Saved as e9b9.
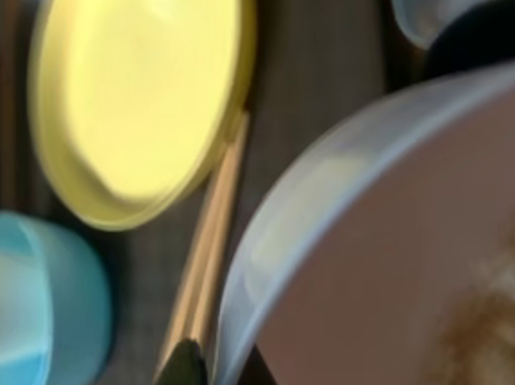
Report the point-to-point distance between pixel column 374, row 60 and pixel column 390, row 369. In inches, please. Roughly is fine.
5
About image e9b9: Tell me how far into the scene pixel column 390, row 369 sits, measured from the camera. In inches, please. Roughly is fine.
6
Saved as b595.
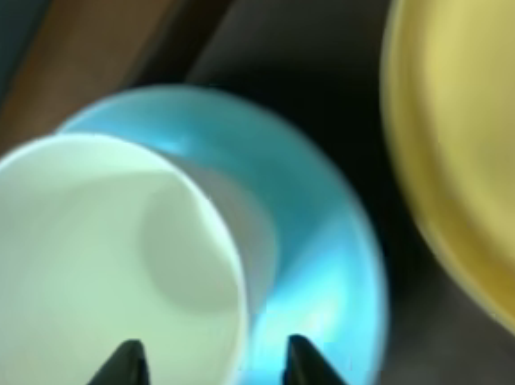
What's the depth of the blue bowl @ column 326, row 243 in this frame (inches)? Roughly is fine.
6
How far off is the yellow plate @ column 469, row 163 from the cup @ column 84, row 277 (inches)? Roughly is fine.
5
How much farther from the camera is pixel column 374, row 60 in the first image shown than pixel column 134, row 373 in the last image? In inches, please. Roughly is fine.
6
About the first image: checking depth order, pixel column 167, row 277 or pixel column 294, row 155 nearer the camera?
pixel column 294, row 155
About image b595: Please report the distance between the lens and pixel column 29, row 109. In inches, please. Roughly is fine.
9
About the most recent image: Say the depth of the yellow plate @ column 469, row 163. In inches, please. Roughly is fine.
8
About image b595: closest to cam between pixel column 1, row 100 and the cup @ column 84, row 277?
cup @ column 84, row 277
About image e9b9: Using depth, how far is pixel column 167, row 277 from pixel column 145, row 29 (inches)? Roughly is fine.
5
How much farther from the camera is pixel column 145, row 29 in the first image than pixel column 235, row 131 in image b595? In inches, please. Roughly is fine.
6
